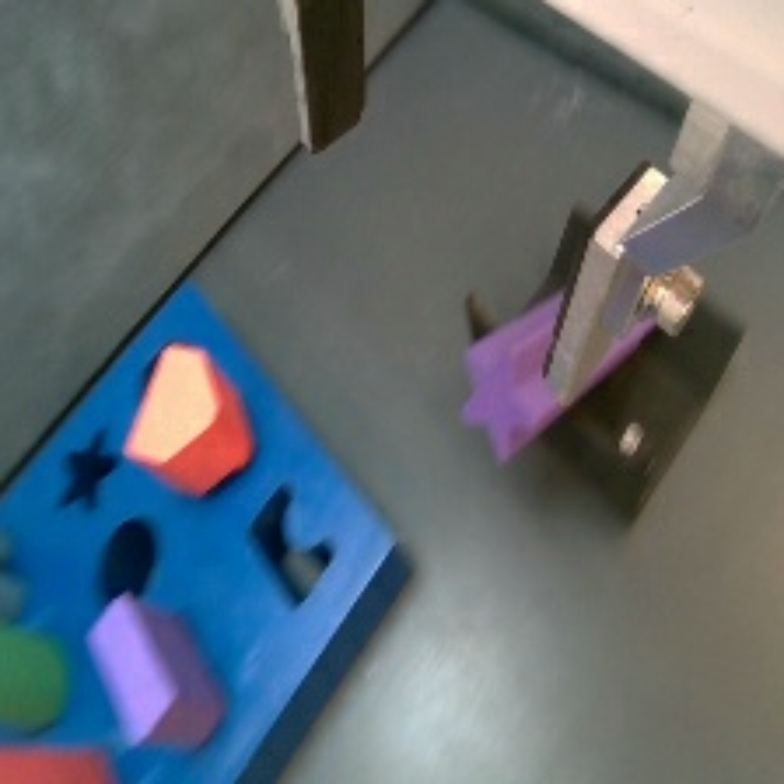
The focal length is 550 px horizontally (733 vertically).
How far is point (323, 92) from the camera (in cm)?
13.3
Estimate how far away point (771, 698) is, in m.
0.276
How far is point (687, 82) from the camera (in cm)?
6.9
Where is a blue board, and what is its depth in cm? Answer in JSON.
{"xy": [278, 656], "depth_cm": 29.3}
